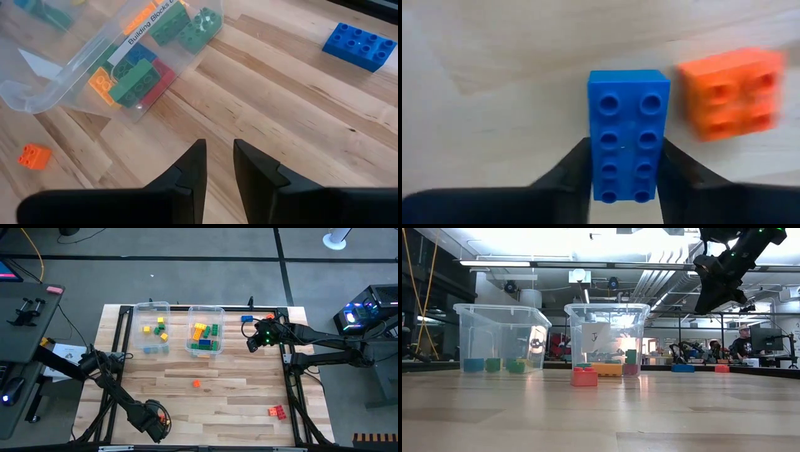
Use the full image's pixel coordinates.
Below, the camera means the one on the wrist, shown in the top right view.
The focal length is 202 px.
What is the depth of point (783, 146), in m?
0.111
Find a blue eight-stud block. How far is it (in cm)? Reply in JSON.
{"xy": [629, 134], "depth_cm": 8.4}
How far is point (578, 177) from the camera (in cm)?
6.5
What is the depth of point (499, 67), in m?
0.102
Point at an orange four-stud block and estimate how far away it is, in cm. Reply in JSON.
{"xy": [731, 93], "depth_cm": 8.2}
